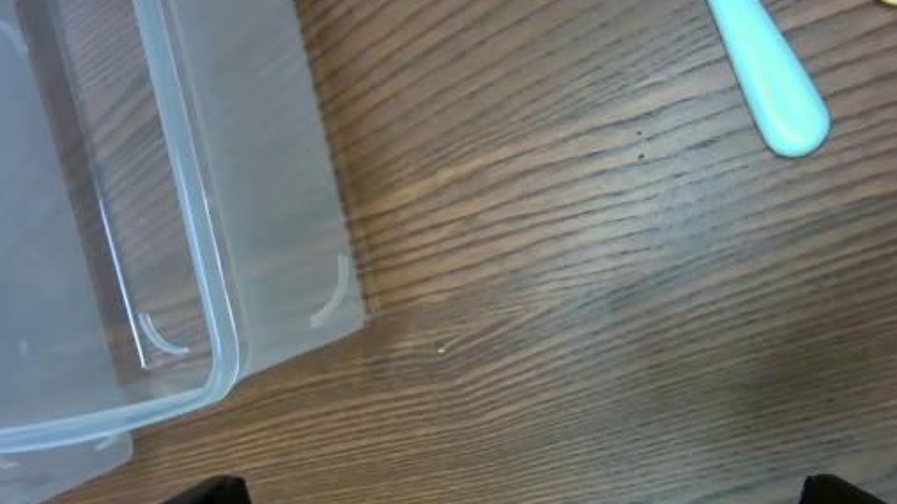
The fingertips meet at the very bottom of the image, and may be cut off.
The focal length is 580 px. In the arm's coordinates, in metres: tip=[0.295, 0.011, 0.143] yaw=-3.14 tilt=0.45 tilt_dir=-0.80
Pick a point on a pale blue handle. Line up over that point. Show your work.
Pale blue handle: at (782, 98)
Spot straight below the gripper: (634, 335)
Error right in the image ~ 0.051 m
Error up in the image ~ 0.091 m
Image right, in the arm's axes = (cos(yaw), sin(yaw)) = (cos(-3.14), sin(-3.14)) = (-1.000, -0.002)
Image up, in the arm's axes = (-sin(yaw), cos(yaw)) = (0.002, -1.000)
Move = error right * image right + error up * image up = 0.051 * (-1.000, -0.002) + 0.091 * (0.002, -1.000) = (-0.051, -0.091) m
Goal = tip + move = (0.295, 0.011) + (-0.051, -0.091) = (0.244, -0.080) m
Distance to move = sqrt((-0.051)**2 + (-0.091)**2) = 0.104 m
Lined up before moving (within 0.02 m)? 0.104 >= 0.02, so no
